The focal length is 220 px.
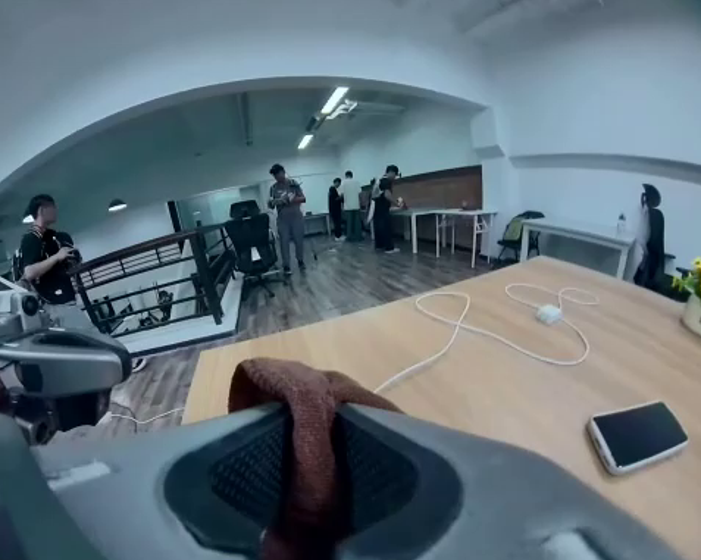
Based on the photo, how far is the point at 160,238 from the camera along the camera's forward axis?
142.7cm

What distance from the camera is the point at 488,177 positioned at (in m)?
2.787

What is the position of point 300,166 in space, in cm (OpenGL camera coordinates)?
(-118.1, 283.2, -510.8)

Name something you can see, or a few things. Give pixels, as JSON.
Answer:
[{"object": "brown cloth", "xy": [303, 451]}]

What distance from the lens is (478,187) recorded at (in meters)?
3.036

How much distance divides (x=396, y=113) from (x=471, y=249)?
297.2 centimetres

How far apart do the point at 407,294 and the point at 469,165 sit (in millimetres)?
2353

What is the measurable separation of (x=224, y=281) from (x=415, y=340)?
2.633 meters

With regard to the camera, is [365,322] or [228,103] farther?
[228,103]

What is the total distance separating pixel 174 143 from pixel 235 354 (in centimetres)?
604.0

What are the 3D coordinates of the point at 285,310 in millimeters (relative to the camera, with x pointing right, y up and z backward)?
(-666, -320, -2207)

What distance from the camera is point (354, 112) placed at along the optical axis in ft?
12.109

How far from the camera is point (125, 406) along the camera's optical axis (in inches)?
36.25

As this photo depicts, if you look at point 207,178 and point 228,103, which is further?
point 207,178

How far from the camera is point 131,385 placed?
1.114 metres

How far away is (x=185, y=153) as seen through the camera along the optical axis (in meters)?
3.953

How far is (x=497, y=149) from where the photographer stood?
244.1 centimetres

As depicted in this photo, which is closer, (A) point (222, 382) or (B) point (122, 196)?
(A) point (222, 382)
